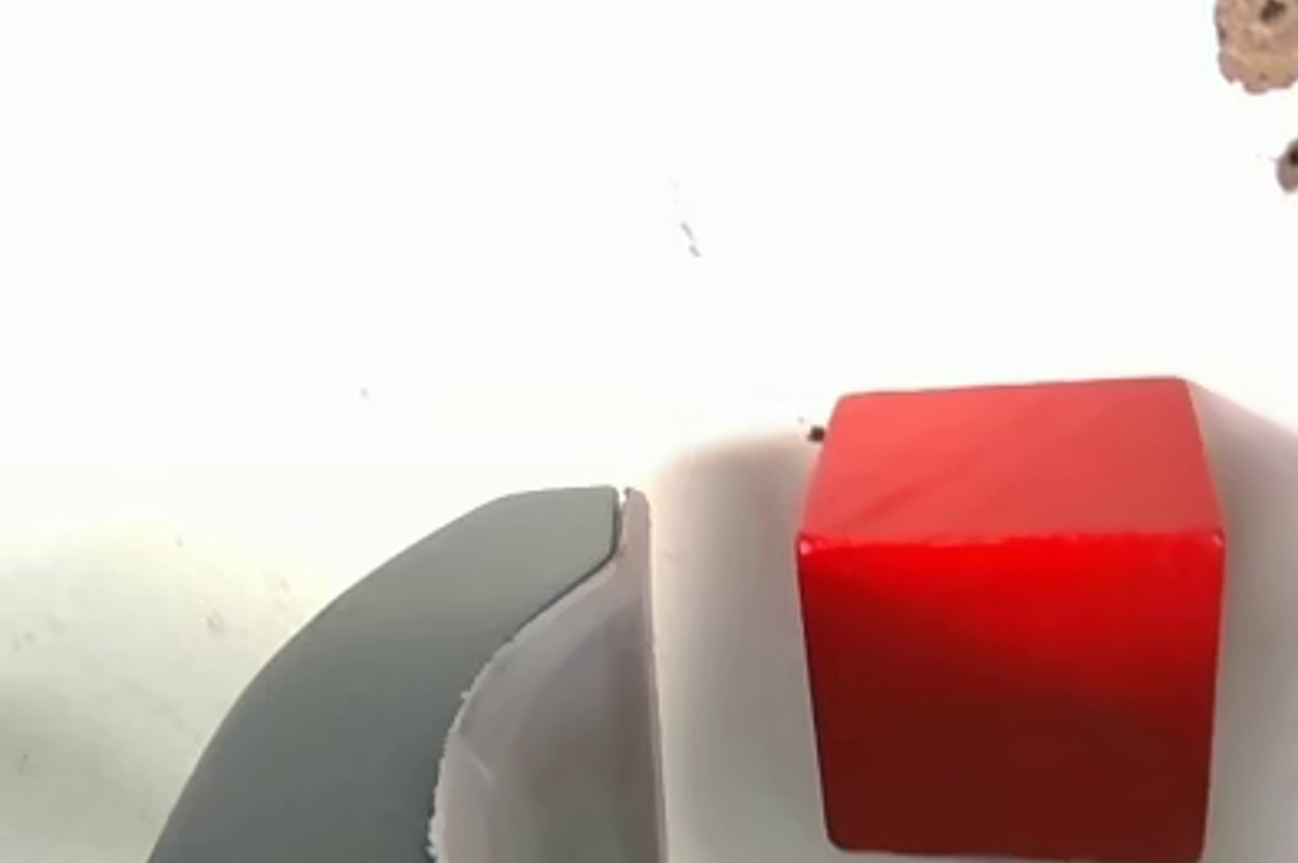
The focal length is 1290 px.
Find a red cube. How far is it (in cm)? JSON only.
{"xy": [1013, 548], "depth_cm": 12.1}
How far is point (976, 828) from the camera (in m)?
0.14
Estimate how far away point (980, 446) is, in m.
0.14
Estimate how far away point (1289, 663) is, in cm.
16.0
